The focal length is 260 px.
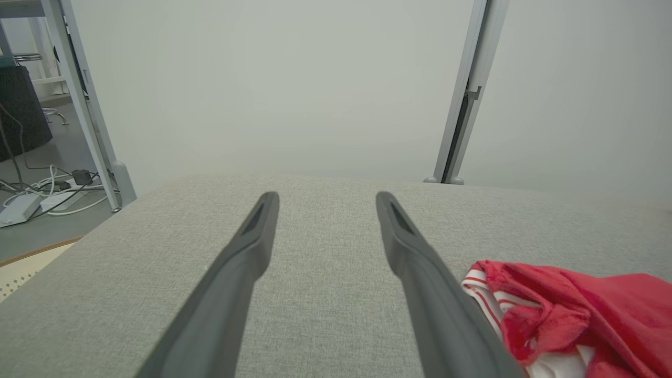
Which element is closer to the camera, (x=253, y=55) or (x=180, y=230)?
(x=180, y=230)

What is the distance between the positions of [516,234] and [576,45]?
23.95 inches

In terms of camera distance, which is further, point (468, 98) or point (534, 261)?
point (468, 98)

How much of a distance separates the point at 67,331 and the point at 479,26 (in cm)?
84.5

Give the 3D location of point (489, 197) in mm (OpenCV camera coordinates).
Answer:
(254, 25, 416)

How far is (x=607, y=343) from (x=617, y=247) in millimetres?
228

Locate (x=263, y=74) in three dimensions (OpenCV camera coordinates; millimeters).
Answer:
(-184, -282, 670)

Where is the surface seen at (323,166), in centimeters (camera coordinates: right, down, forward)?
(-3.2, -4.8, 78.0)

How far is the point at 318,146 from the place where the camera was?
2.467 feet

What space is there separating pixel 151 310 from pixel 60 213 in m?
1.150

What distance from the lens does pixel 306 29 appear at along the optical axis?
61.6cm

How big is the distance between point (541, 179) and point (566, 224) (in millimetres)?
524

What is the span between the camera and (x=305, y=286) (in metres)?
0.240

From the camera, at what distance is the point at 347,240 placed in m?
0.299

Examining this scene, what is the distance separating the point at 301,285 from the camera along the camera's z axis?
241 mm

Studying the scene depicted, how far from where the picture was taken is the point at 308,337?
0.650 ft

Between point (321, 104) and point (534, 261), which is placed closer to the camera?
point (534, 261)

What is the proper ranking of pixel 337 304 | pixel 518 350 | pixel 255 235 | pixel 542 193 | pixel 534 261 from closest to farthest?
pixel 255 235 < pixel 518 350 < pixel 337 304 < pixel 534 261 < pixel 542 193

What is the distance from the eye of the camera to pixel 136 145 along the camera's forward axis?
2.589ft

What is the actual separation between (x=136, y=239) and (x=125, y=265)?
48mm

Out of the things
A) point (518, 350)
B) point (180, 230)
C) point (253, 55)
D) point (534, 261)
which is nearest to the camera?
point (518, 350)

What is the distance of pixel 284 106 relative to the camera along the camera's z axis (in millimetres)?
705

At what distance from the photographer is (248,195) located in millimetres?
398
